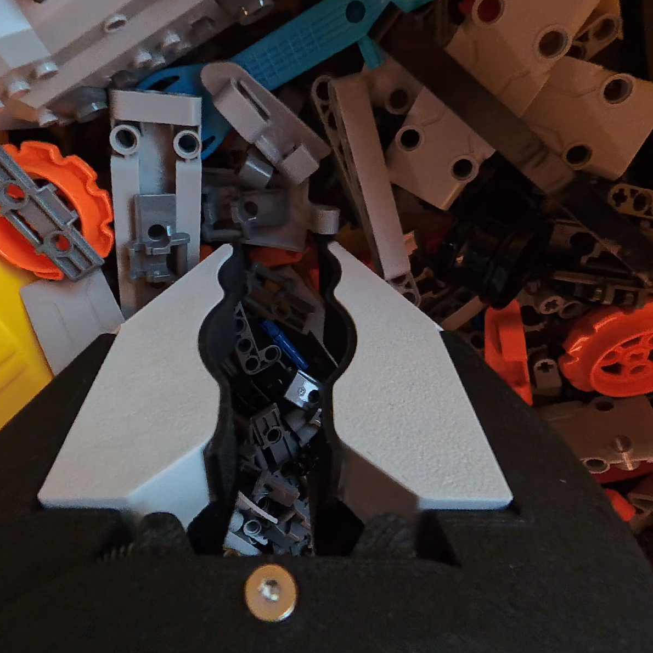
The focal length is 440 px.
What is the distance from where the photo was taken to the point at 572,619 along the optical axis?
0.058m

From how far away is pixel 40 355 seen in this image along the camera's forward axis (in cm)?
12.9

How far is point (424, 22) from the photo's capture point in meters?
0.104

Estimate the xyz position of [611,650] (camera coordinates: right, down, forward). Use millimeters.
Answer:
(31, 35, 56)

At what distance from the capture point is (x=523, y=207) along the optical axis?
0.125 metres

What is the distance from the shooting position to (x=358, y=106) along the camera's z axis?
0.360 feet

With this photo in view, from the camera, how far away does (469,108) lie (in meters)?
0.101

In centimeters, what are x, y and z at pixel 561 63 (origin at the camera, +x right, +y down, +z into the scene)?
(5.6, -6.5, 10.7)

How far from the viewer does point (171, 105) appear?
103 mm

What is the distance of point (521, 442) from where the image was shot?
7.7 cm

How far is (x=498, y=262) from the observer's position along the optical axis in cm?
12.7
